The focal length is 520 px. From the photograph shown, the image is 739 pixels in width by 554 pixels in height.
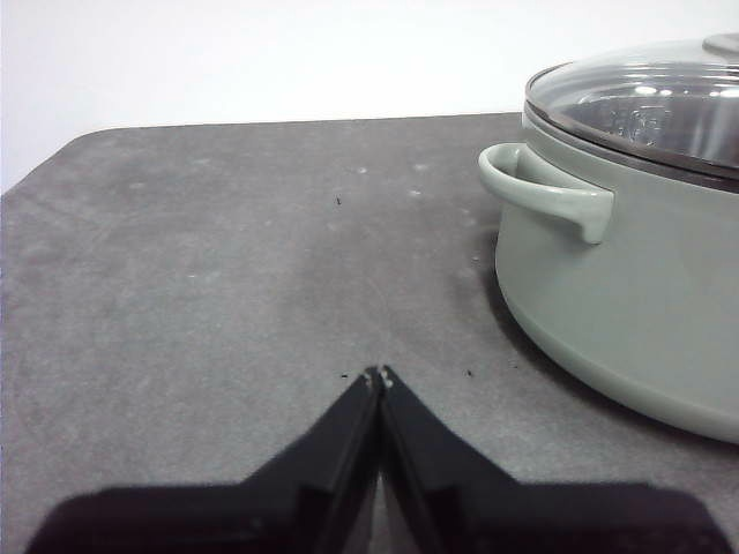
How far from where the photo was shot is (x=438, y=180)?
55.7 cm

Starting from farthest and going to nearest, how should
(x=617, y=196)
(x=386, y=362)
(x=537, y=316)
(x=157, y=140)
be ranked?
(x=157, y=140)
(x=386, y=362)
(x=537, y=316)
(x=617, y=196)

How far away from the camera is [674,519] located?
0.172 feet

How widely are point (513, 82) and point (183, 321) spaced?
2.032 ft

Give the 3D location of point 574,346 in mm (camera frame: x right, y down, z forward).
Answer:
(99, 35, 266)

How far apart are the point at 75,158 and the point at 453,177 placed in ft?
1.499

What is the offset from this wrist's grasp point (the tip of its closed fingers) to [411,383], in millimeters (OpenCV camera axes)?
(19, 34, 166)

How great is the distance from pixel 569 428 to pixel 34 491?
259 millimetres

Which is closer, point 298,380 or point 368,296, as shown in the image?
point 298,380

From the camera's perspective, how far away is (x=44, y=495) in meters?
0.241

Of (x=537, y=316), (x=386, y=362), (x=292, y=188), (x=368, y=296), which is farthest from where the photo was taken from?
(x=292, y=188)

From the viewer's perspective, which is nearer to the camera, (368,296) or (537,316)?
(537,316)

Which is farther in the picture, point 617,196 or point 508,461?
point 508,461

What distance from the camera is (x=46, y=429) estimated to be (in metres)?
0.274

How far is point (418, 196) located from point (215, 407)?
1.013 feet

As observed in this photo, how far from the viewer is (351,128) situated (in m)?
0.722

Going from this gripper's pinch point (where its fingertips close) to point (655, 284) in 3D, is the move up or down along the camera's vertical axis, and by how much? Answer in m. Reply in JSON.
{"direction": "up", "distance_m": 0.024}

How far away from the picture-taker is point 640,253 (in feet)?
0.716

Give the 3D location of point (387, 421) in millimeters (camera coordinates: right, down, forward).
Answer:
(2, 28, 103)

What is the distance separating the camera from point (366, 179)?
564 millimetres

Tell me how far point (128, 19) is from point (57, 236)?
364 millimetres

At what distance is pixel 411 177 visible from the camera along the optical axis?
0.565 meters

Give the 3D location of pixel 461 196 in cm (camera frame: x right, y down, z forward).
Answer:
(8.3, -8.0, 51.9)

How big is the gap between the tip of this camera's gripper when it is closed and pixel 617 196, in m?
0.144

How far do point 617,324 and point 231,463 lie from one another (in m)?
0.193

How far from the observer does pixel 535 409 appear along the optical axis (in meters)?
0.280

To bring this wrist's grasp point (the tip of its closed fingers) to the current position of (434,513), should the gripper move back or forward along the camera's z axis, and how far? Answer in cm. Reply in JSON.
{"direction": "back", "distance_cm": 6.5}
